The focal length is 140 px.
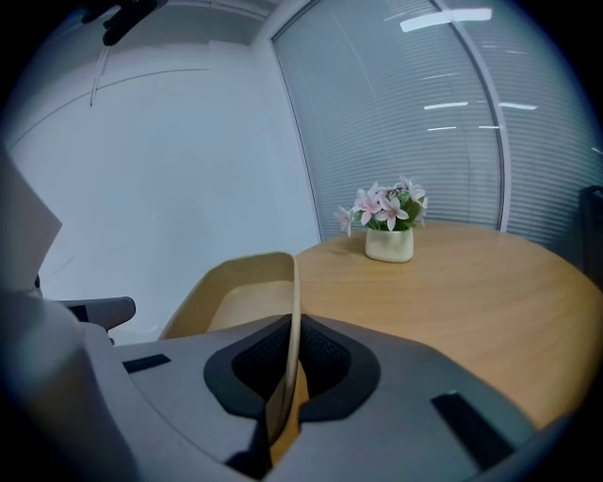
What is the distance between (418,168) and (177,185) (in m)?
1.248

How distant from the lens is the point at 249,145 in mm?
858

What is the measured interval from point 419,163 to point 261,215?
983 millimetres

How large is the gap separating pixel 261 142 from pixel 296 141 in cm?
26.9

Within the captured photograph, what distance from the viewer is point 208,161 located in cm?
71.8

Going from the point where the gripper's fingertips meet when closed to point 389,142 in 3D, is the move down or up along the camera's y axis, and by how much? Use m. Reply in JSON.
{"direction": "up", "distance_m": 0.525}

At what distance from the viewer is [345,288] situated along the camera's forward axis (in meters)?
0.275

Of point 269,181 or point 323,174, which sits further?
point 269,181

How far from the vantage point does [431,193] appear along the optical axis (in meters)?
0.498

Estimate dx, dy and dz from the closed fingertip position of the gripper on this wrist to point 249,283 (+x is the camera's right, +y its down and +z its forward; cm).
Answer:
(-6.0, 0.1, 6.7)

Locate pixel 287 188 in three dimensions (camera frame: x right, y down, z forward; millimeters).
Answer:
(-106, -415, 1067)

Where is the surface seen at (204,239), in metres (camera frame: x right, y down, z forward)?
(-0.595, -0.014, 0.780)

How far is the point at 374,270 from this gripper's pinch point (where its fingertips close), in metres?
0.265

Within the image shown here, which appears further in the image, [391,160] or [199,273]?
[199,273]

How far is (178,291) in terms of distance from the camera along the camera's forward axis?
694 mm

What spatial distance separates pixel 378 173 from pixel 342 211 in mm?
529

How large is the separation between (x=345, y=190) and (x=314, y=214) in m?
0.297

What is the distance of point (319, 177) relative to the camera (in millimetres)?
892

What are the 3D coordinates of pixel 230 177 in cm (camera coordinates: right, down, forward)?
(-46.2, -42.0, 82.4)

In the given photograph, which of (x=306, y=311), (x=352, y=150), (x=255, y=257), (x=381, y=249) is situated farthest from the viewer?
(x=352, y=150)

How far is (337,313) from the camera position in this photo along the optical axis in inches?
8.68

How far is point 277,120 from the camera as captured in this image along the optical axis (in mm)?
866

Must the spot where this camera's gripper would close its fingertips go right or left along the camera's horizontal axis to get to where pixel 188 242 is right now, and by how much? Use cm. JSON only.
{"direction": "left", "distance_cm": 66.2}

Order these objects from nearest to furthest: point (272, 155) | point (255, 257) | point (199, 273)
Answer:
1. point (255, 257)
2. point (199, 273)
3. point (272, 155)

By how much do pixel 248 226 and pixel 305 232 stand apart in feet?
1.452

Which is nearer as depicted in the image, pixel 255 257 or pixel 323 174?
pixel 255 257

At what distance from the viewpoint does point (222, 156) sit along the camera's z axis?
0.767 meters
